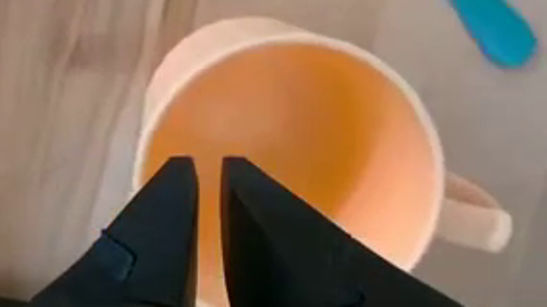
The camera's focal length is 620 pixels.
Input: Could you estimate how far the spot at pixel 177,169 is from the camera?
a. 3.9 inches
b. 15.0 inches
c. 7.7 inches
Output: a
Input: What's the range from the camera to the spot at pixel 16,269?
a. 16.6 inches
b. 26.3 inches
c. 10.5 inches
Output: c
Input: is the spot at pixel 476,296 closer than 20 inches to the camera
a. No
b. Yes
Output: b
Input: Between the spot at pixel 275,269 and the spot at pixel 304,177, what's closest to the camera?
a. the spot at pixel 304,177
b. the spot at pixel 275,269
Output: b
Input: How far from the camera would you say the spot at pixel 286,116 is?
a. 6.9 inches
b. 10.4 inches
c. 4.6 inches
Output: b
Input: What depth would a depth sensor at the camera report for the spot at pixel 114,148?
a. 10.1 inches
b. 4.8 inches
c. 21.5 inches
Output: a
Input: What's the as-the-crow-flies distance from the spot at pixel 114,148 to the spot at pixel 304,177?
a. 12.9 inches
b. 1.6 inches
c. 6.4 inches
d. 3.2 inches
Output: d
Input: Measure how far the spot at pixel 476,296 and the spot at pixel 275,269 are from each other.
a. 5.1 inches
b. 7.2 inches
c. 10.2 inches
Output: c
